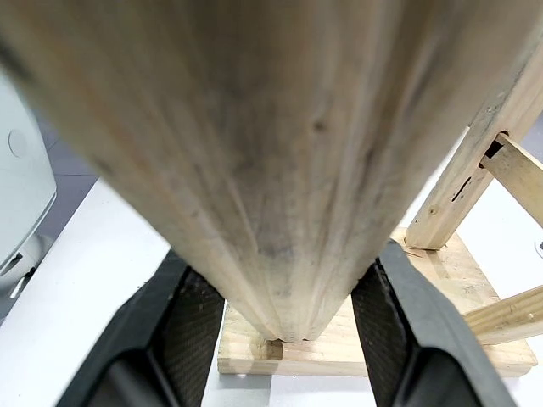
Would you say the spot at [298, 363] lies more than 5.2in from where the camera is? yes
How far away does the spot at [242, 34] sit from the point where this was shot (inches)? Reply in plain English. The spot at [242, 34] is at a depth of 1.1in.
Is the spot at [462, 244] in front of the spot at [284, 352], as seen from the camera? no
Straight-line distance, the spot at [242, 34] to the spot at [53, 192] (inches)? Reply in plain English. The distance of the spot at [242, 34] from the spot at [53, 192] is about 11.2in.
Let me know the depth of the spot at [17, 131]. [inches] Reply in plain English. From the viewpoint of this photo, the spot at [17, 131] is 7.7in away.
camera to the spot at [53, 192] distance pls
[inches] Reply in plain English. Along the camera's viewing axis, the spot at [53, 192] is 9.1in out.
how far away is the spot at [522, 80] from the camera in this shot
[inches] Reply in plain English. In camera coordinates, the spot at [522, 80] has a depth of 6.0in.
